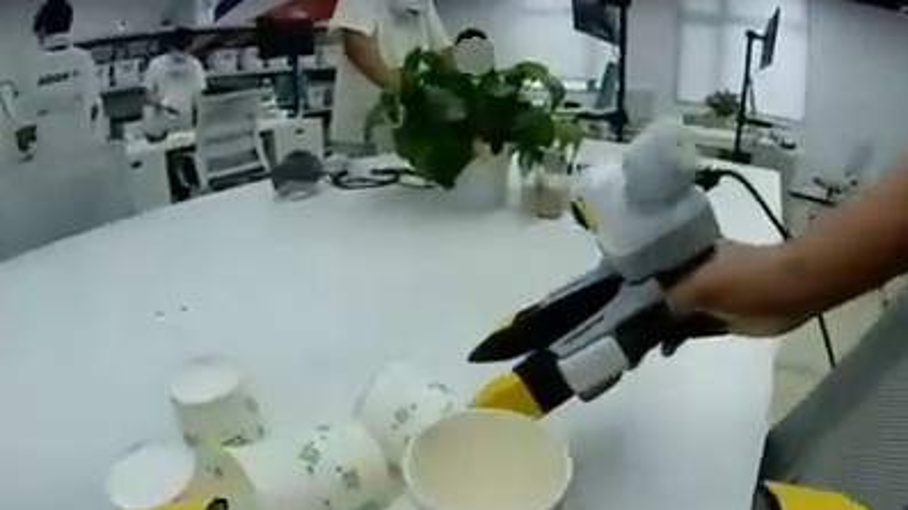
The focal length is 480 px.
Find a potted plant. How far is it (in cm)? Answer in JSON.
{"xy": [458, 124], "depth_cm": 78.6}
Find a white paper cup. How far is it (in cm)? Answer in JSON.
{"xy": [488, 479], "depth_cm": 21.1}
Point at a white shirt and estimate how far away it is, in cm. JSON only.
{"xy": [172, 78], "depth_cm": 302.6}
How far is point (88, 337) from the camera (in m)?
0.427
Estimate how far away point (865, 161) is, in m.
3.927
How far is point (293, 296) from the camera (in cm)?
55.8
